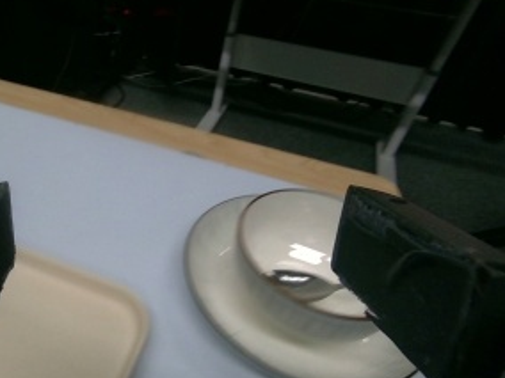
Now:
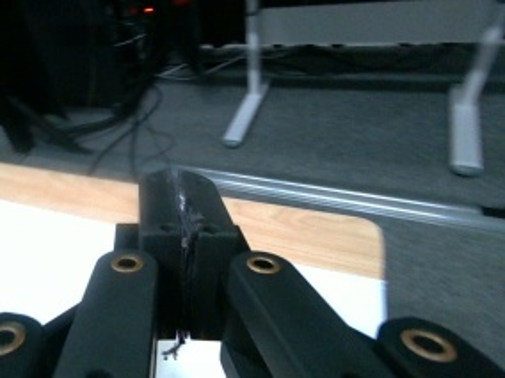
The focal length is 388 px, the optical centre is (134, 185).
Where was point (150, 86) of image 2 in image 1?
[115, 84]
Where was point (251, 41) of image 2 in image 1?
[223, 60]
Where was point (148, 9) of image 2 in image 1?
[126, 11]
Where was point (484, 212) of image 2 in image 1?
hidden
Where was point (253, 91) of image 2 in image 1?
[215, 106]
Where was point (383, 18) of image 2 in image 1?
[338, 66]
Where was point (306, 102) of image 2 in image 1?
[259, 128]
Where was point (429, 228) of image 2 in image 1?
hidden
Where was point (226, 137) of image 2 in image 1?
hidden
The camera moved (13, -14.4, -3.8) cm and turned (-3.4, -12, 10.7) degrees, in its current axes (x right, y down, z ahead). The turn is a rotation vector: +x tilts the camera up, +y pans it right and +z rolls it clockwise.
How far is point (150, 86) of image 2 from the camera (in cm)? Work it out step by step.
Same point in image 1: (115, 84)
Lens distortion: small
Corrected for the turn = (115, 84) rotated by (3.4, 12, -10.7) degrees = (176, 56)
Parallax in y = 56 − 86 = -30 px
Pixels from centre = 56 − 185 = -129 px
Depth = (focal length × move down − pixels from centre × move ahead) ÷ parallax = (388 × (-14.4) − (-129) × (-3.8)) ÷ (-30) = (-5587.2 − 490.2) ÷ (-30) = -6077.4 ÷ (-30) = 202.6 cm
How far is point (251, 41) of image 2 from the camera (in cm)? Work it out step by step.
Same point in image 1: (223, 60)
Lens distortion: small
Corrected for the turn = (223, 60) rotated by (3.4, 12, -10.7) degrees = (287, 1)
Parallax in y = 1 − 41 = -40 px
Pixels from centre = 1 − 185 = -184 px
Depth = (focal length × move down − pixels from centre × move ahead) ÷ parallax = (388 × (-14.4) − (-184) × (-3.8)) ÷ (-40) = (-5587.2 − 699.2) ÷ (-40) = -6286.4 ÷ (-40) = 157.2 cm
